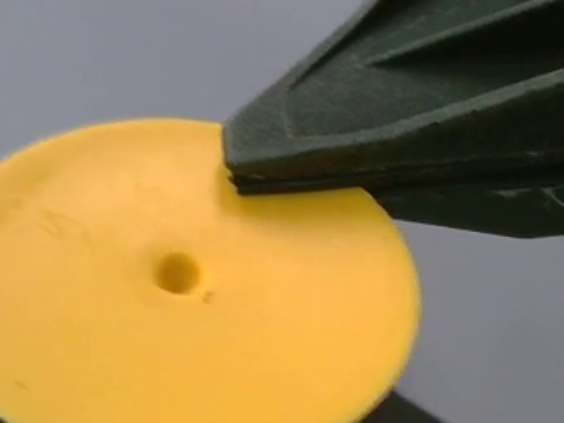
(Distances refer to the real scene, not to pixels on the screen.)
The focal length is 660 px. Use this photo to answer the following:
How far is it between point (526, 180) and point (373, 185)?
0.03 meters

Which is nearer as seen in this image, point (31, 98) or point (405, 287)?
point (405, 287)

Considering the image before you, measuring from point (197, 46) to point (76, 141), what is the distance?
45.0 cm

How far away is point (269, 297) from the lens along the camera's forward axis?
0.336 feet

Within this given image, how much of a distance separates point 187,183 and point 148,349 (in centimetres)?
3.5

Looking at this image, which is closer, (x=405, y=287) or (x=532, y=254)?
(x=405, y=287)

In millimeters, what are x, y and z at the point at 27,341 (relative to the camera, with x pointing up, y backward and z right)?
(-18, -89, -36)

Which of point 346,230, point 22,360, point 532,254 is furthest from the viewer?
point 532,254

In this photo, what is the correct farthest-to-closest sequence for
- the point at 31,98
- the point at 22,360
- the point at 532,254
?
the point at 31,98, the point at 532,254, the point at 22,360

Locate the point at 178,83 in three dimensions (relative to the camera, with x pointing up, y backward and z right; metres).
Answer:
(0.108, -0.567, -0.088)

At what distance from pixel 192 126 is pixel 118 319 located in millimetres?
44

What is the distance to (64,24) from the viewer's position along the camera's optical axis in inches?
22.42

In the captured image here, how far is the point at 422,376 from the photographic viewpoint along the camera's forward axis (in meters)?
0.64

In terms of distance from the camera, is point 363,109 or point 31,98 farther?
point 31,98

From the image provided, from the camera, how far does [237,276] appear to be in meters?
0.10

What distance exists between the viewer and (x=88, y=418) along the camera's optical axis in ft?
0.27

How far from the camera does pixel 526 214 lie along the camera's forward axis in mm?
141

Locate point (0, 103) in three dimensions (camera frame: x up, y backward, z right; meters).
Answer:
(0.102, -0.620, -0.266)

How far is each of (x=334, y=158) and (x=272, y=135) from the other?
0.039 ft

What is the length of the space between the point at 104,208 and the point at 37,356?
0.03 m

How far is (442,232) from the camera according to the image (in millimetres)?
562

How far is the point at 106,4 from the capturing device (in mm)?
552

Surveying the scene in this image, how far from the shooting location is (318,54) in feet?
0.43
